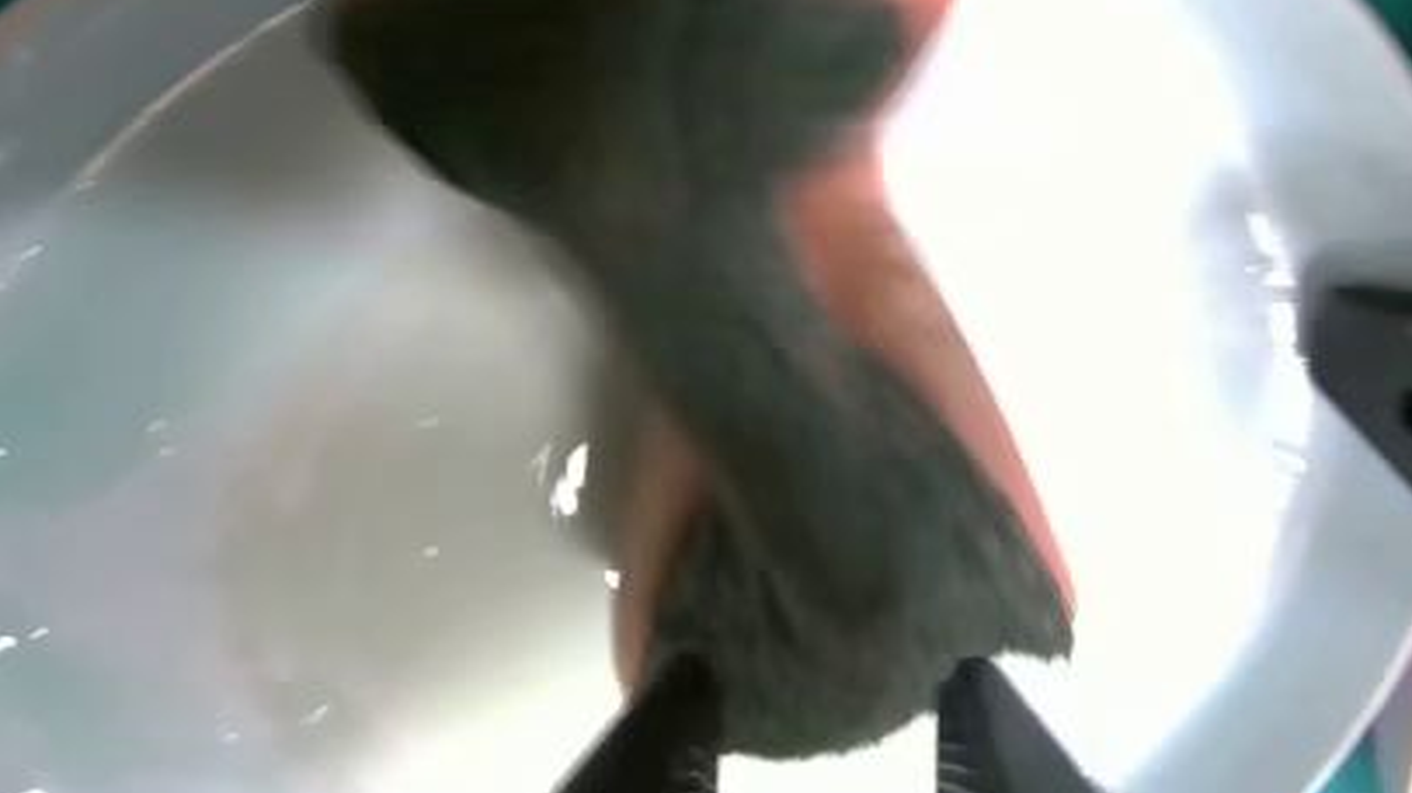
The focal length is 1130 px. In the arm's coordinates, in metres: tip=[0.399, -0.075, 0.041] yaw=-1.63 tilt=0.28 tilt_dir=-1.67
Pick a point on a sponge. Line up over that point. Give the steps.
Sponge: pixel (756, 342)
Spot straight below the gripper: (751, 517)
Error right in the picture ≈ 0.003 m
Error up in the picture ≈ 0.015 m
Picture right, in the arm's axes = (cos(yaw), sin(yaw)) = (cos(-1.63), sin(-1.63)) = (-0.059, -0.998)
Picture up, in the arm's axes = (-sin(yaw), cos(yaw)) = (0.998, -0.059)
Move = error right × picture right + error up × picture up = 0.003 × (-0.059, -0.998) + 0.015 × (0.998, -0.059) = (0.015, -0.004) m
New position = tip + move = (0.399, -0.075) + (0.015, -0.004) = (0.414, -0.079) m
Length of the move = √(0.015² + (-0.004)²) = 0.016 m
Lined up to begin with (within 0.02 m)? 0.016 < 0.02, so yes
